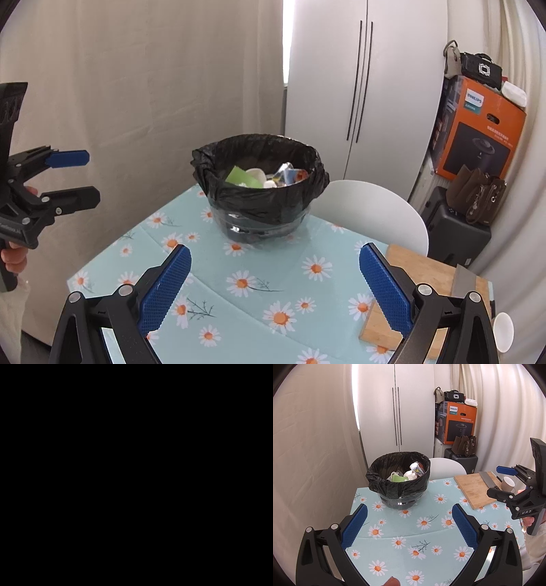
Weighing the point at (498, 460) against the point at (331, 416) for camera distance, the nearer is the point at (331, 416).
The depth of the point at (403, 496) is 14.0in.
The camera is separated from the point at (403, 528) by 15.0in.
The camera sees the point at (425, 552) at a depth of 11.6in.
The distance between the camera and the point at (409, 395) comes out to 39.7in.
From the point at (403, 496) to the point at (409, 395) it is 48.4in.
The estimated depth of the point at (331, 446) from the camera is 22.8in.
